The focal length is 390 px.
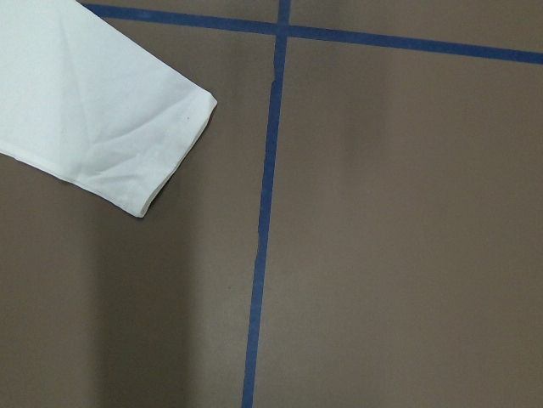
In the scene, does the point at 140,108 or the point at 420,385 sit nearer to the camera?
the point at 140,108

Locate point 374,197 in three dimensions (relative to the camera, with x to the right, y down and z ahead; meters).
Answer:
(0.092, -0.005, 0.355)

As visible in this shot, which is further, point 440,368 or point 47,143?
point 440,368

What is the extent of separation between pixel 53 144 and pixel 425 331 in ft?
1.226

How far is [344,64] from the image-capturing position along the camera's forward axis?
345 millimetres

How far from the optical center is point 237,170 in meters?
0.349

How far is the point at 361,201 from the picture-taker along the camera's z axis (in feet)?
1.165

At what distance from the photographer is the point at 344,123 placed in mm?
349

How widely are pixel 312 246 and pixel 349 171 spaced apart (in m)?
0.076

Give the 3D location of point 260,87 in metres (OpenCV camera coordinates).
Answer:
(-0.011, -0.101, 0.344)

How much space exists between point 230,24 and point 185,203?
161 mm

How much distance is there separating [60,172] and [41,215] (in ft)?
0.143

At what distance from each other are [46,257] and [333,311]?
26.2cm

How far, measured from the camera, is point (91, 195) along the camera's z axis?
347mm

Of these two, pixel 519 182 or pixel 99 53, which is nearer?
pixel 99 53

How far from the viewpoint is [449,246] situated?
362 millimetres

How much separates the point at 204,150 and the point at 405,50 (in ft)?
0.651

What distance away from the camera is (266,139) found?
1.141 ft

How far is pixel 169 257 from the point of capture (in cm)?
35.3

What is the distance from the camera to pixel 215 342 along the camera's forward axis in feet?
1.178

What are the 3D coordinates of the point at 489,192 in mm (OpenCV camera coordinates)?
(198, -9, 359)
